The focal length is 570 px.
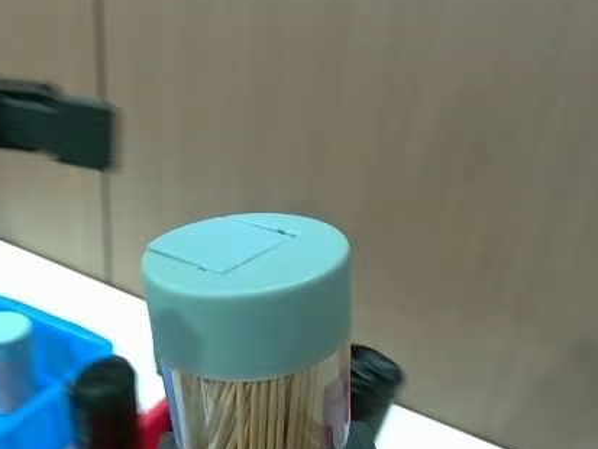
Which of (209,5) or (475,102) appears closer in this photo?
(475,102)

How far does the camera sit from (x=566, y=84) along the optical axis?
43.3cm

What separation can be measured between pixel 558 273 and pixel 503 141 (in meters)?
0.116

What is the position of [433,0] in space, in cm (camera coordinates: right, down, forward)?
(10.1, -16.9, 45.5)

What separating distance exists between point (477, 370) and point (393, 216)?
0.164m

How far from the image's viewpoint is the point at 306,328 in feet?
0.358

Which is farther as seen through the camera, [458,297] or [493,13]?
[458,297]

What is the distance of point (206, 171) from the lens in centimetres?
59.7

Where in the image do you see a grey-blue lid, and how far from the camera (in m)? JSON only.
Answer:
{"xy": [246, 355], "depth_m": 0.106}

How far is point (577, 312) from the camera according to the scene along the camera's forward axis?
1.572 ft

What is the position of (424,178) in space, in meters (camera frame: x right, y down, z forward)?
(0.106, -0.038, 0.499)

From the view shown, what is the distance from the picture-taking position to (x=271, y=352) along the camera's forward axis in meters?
0.107

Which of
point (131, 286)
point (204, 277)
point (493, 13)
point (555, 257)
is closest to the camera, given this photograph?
point (204, 277)

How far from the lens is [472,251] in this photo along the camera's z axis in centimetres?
50.1

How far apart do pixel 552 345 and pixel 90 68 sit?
0.535 meters

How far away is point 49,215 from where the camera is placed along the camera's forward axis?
2.382ft

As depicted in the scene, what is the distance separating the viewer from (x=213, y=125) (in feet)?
1.884
